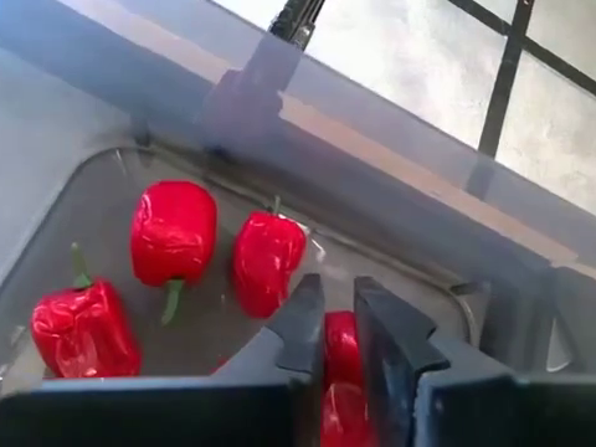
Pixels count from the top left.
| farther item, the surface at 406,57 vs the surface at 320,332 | surface at 406,57 |
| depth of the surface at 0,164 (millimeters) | 144 |
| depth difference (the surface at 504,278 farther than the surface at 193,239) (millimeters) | 53 |
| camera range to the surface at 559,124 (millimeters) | 1228 |
